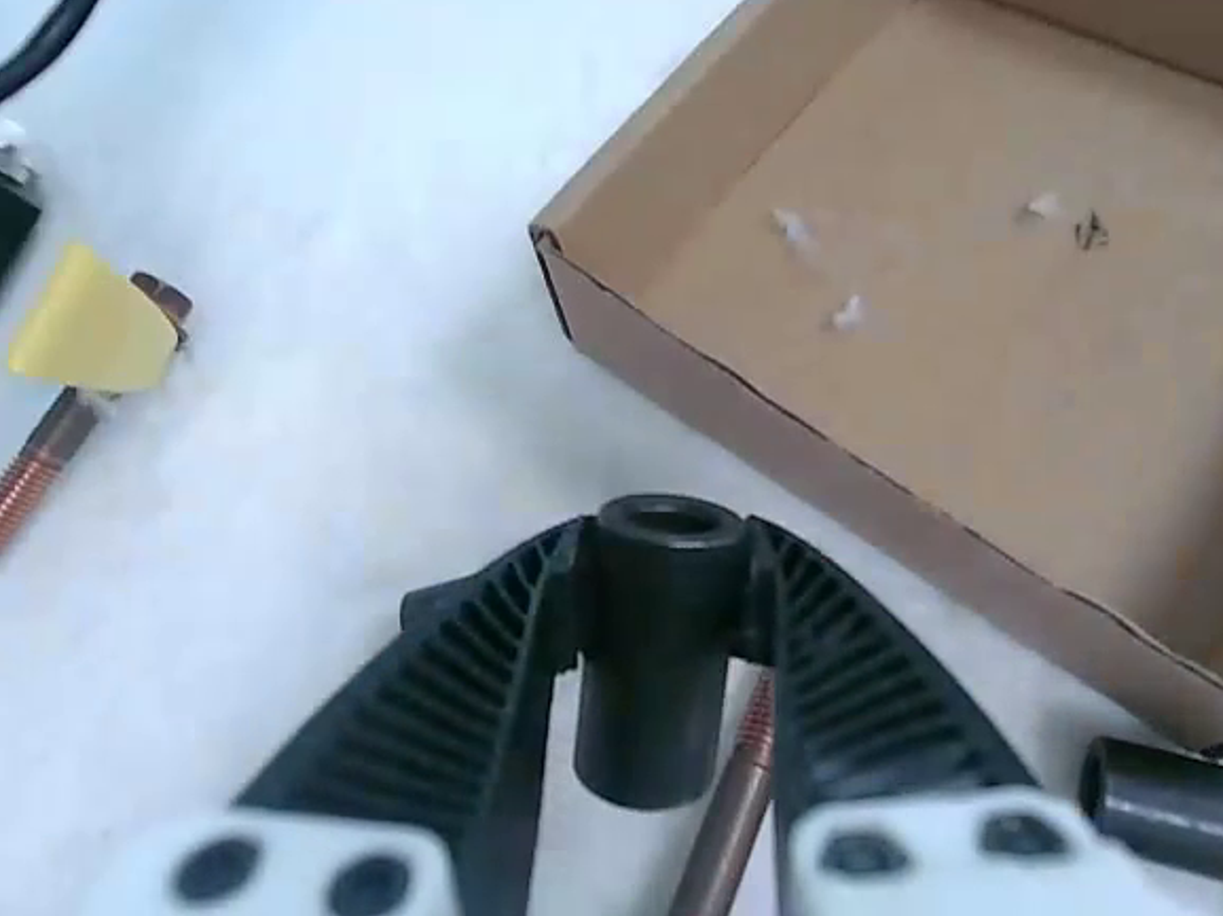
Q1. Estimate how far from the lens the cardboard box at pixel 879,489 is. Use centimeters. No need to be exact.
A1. 16 cm

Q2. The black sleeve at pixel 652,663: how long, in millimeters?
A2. 40 mm

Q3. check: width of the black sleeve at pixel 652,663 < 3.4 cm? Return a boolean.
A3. true

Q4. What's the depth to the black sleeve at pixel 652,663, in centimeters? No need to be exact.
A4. 12 cm

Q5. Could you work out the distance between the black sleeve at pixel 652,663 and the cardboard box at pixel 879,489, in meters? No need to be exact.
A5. 0.06 m

